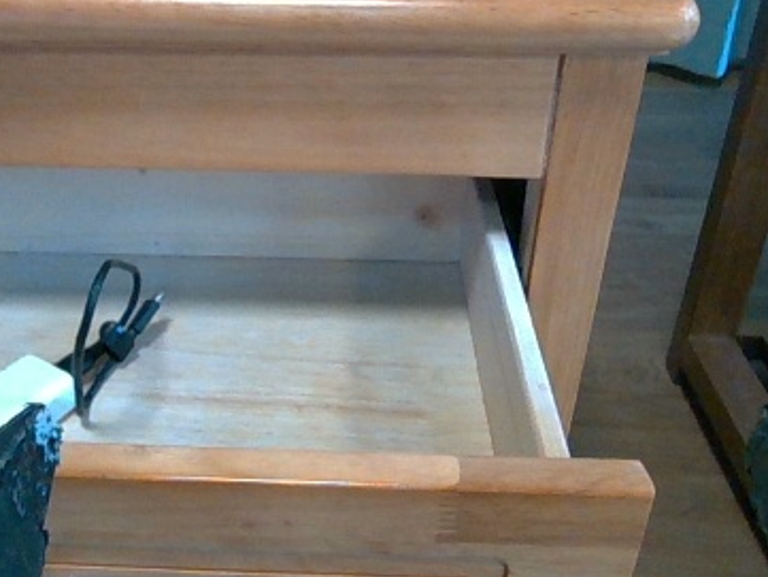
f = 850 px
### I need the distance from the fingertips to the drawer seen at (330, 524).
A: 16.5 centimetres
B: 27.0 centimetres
A

